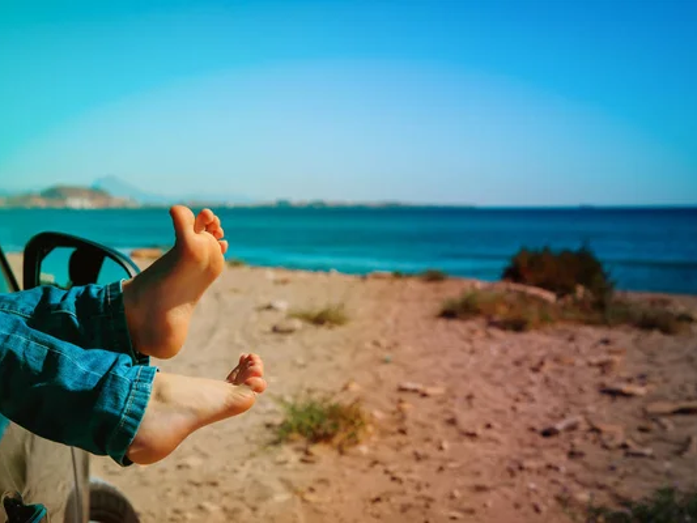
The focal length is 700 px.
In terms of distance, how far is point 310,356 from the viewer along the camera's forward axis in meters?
7.23

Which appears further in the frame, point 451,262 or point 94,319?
point 451,262

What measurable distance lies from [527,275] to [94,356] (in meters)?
12.7

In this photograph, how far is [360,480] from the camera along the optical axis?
13.8ft

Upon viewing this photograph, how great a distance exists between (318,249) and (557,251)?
2520 cm

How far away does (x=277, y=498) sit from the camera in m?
3.89

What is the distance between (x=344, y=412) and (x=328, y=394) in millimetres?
900

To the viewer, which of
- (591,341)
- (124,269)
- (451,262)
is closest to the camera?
(124,269)

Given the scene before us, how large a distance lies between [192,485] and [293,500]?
63 cm

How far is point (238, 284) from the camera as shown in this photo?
12.7 metres

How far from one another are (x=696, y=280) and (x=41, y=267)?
83.2ft

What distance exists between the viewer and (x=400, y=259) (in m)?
32.0

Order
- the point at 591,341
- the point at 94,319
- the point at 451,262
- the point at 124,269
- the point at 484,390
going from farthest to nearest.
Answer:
the point at 451,262
the point at 591,341
the point at 484,390
the point at 124,269
the point at 94,319

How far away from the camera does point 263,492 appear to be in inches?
156

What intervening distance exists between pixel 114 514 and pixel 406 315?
297 inches

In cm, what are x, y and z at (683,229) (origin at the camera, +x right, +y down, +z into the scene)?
(3536, -338, 7469)

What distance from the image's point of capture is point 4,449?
1.38 metres

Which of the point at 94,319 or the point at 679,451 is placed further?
the point at 679,451

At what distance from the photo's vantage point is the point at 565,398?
19.4 feet

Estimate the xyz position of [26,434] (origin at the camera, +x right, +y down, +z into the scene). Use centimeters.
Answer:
(-70, 38, 152)

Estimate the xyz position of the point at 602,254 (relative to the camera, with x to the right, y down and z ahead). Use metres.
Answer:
(14.45, -0.41, 40.21)

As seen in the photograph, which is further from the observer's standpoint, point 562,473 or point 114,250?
point 562,473

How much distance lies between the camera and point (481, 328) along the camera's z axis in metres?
8.69
